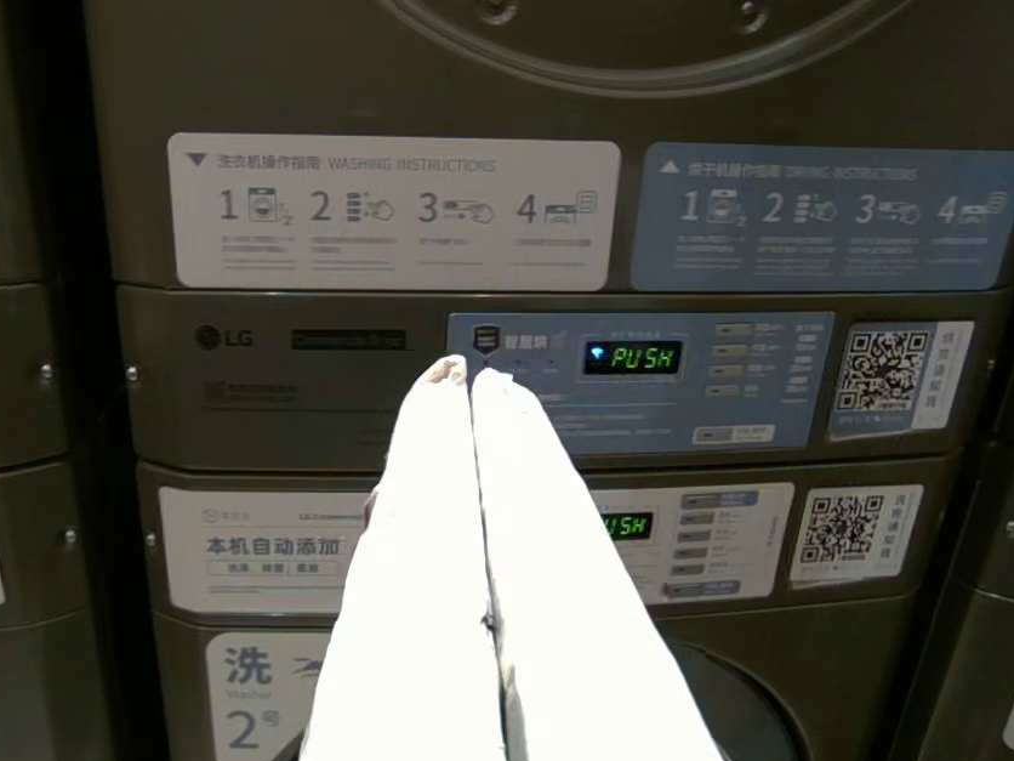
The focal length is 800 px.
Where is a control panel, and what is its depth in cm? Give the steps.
Pixel: (639, 382)
Edges: (641, 313), (641, 455)
Size in pixels = 455 − 313 = 142 px
Physical size ≈ 10.4 cm
Depth = focal length × physical size / size in pixels = 800 × 10.4 / 142 = 58.6 cm
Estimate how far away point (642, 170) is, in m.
0.503
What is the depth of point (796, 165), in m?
0.513
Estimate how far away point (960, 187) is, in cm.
53.4
